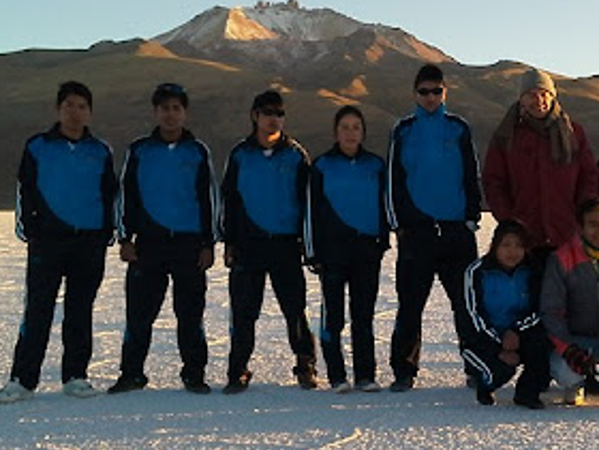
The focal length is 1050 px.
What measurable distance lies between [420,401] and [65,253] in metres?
1.87

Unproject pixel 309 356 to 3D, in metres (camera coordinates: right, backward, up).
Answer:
(0.05, -5.40, -0.67)

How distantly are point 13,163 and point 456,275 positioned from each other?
50.1m

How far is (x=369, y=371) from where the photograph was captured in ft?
17.3

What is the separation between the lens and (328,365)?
529 centimetres

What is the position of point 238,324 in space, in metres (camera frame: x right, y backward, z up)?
(-0.30, -5.39, -0.51)

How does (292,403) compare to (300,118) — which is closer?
(292,403)

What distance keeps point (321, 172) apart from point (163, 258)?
897mm

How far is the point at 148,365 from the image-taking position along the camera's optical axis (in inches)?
243

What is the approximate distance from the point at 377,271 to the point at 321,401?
0.79 meters

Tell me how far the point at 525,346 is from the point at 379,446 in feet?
3.46

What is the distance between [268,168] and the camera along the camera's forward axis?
537 cm

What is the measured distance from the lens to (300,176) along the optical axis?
539cm

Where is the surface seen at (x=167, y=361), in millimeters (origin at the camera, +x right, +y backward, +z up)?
(-764, -6306, -801)

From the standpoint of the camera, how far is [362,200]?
5.26m

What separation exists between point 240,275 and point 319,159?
71 centimetres

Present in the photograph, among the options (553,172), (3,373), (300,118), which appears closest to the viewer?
(553,172)

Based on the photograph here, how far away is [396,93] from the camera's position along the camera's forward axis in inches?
2823

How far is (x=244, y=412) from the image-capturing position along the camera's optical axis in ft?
15.7

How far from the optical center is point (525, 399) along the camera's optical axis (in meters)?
4.70

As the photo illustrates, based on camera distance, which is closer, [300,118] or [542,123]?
[542,123]

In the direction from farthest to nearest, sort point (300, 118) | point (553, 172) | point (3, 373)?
point (300, 118) > point (3, 373) > point (553, 172)
